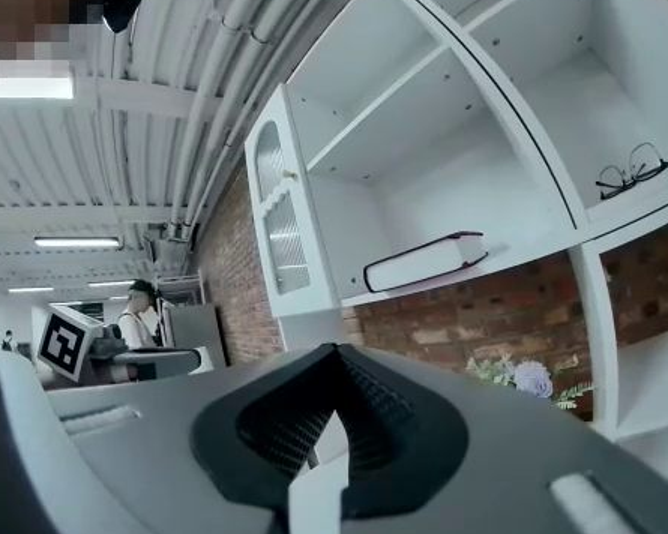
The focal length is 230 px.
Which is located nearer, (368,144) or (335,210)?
(368,144)

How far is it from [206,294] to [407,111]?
3.267 metres

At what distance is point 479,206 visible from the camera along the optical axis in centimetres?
43.5

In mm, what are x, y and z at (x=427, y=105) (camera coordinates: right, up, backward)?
(178, 304, -346)

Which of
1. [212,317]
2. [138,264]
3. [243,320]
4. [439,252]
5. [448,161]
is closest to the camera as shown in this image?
[439,252]

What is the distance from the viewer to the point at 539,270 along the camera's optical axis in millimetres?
405

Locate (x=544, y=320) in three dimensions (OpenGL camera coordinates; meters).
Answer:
(0.480, -0.139, -0.407)

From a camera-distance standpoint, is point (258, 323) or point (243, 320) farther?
point (243, 320)

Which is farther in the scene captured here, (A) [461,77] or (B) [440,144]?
(B) [440,144]

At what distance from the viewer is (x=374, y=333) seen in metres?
0.798

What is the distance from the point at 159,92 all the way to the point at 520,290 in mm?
2180

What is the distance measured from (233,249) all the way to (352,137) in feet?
5.641

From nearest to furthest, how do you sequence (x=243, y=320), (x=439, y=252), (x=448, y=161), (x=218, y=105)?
(x=439, y=252)
(x=448, y=161)
(x=218, y=105)
(x=243, y=320)

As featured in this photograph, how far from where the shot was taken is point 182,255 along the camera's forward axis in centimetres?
374.4

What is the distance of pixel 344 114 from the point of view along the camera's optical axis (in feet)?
2.183

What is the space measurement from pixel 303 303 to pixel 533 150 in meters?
0.506

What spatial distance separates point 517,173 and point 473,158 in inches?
4.08

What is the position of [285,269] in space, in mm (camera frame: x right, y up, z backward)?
(-128, -7, -600)

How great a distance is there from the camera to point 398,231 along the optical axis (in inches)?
23.72

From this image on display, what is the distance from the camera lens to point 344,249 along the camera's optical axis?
0.509 metres

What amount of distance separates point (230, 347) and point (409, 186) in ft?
7.890

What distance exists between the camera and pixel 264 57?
93.8 cm

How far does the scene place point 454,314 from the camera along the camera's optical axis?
576 millimetres
